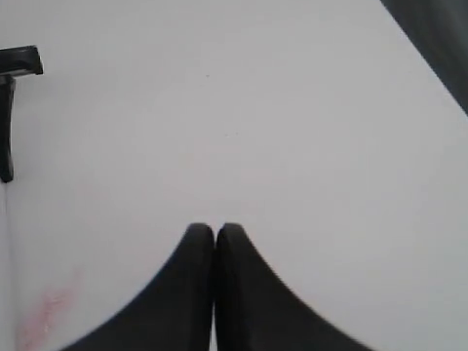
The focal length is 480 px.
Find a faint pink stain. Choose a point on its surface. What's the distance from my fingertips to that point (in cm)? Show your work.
Where the fingertips would meet: at (214, 282), depth ~ 12.0 cm
Faint pink stain: at (55, 304), depth ~ 32.8 cm
Ahead = object depth - fingertip depth = 32.8 - 12.0 = 20.8 cm
Right of the fingertips ~ -10.6 cm
Down from the fingertips ~ 7.3 cm
Distance = sqrt(ahead**2 + right**2 + down**2) = sqrt(20.8**2 + (-10.6)**2 + 7.3**2) = 24.5 cm
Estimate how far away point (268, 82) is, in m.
0.46
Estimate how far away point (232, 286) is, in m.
0.09
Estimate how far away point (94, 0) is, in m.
0.49
